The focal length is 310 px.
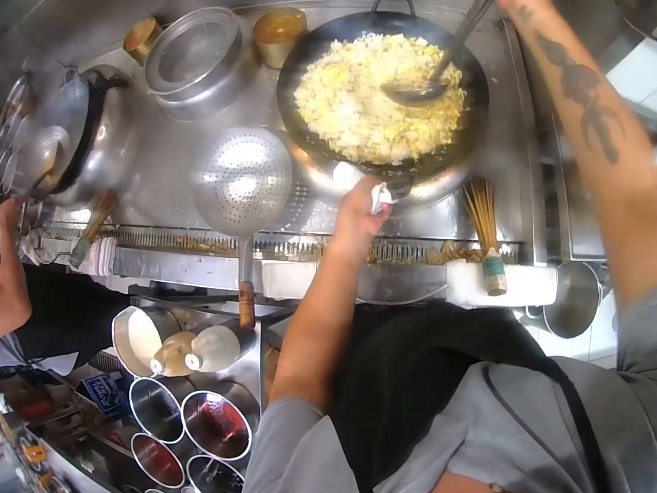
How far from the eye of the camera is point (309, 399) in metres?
0.35

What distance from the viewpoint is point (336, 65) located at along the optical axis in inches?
23.04

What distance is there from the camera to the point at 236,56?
724 mm

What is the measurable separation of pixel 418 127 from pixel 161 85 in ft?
2.41

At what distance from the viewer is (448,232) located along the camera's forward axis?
0.74 meters

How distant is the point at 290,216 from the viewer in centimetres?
76.5

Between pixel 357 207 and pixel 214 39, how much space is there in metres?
0.67

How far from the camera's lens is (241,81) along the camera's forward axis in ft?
2.60

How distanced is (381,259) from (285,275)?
23.6 centimetres

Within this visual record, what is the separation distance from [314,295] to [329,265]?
50mm

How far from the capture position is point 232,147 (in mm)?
730

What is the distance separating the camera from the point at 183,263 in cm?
72.8

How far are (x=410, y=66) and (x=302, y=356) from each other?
0.63 metres

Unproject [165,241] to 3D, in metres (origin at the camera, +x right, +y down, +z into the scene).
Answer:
(-0.484, -0.010, 0.816)

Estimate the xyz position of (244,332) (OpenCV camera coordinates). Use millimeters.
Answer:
(-204, 203, 697)

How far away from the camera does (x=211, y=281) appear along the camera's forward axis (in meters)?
0.73

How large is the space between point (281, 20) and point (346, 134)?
0.47 metres

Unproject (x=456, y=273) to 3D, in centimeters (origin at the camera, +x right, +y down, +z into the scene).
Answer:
(27.9, 6.3, 63.7)
